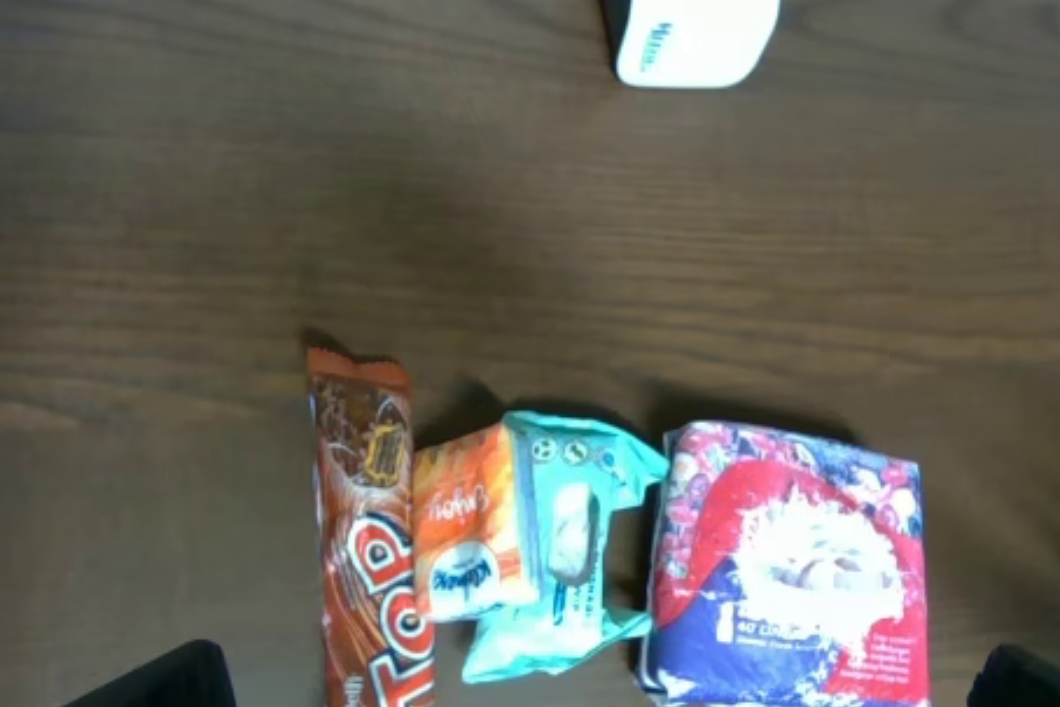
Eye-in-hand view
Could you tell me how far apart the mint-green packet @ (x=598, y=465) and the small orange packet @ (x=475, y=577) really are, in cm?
7.7cm.

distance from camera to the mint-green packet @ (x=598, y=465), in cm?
34.6cm.

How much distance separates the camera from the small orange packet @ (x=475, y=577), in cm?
30.4cm.

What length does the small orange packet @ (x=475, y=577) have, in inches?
2.9in.

